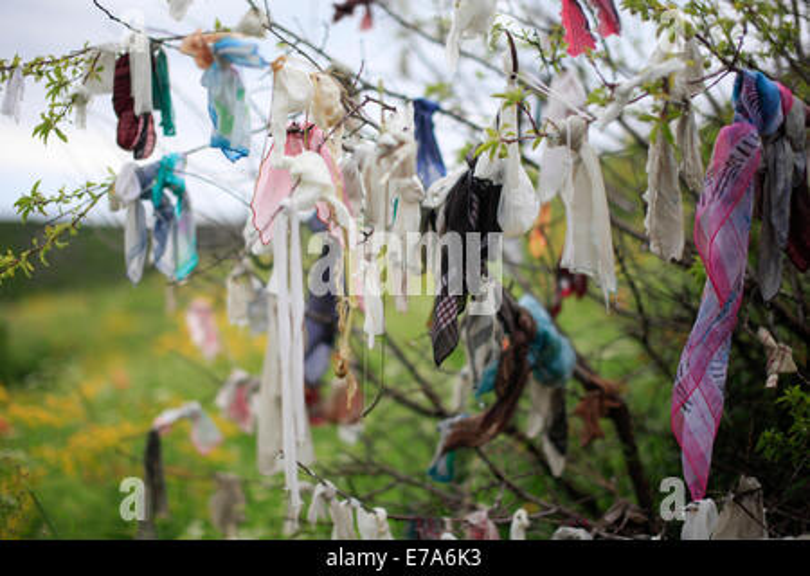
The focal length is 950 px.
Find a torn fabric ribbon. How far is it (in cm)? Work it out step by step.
Pixel: (722, 274)
Edge pixels: (693, 497), (751, 72)
Apparent size = sqrt((751 - 693)**2 + (497 - 72)**2) = 429 px
Actual size ~ 65.0 cm
Distance = focal length * actual size / apparent size = 950 * 65.0 / 429 = 143.9 cm
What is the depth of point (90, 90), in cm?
158.0
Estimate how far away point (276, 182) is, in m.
1.53
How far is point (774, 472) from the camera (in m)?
1.87
